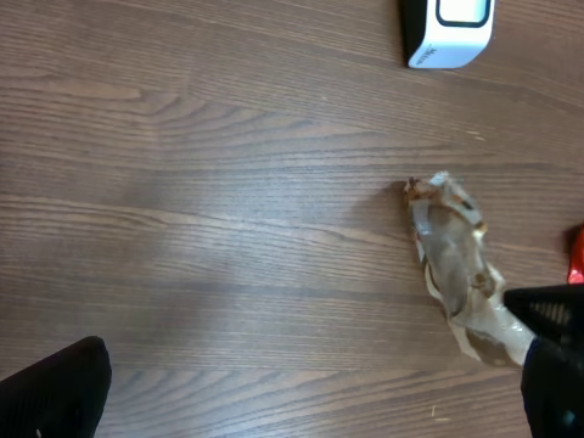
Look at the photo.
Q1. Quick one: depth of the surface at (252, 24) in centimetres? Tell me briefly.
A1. 45.1 cm or so.

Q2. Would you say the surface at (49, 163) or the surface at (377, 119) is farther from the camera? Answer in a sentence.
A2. The farther one is the surface at (377, 119).

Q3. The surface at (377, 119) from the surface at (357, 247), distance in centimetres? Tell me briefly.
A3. About 15.9 cm apart.

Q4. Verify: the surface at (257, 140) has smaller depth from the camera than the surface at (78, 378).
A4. nope

